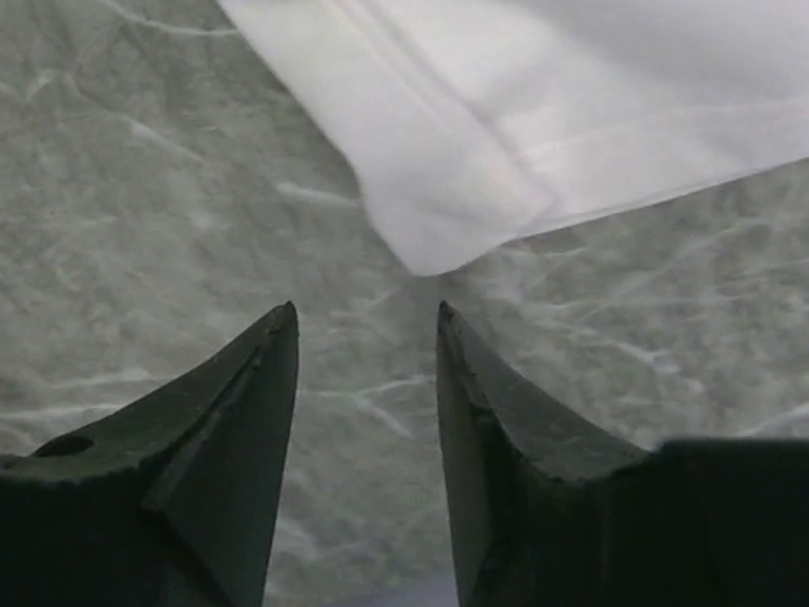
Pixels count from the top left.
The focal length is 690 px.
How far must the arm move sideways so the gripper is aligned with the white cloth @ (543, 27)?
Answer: Right by 5cm.
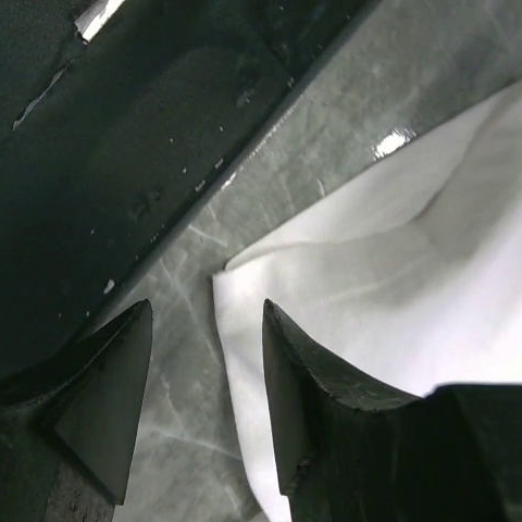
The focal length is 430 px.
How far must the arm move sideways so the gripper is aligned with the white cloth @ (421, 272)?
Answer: Right by 9cm.
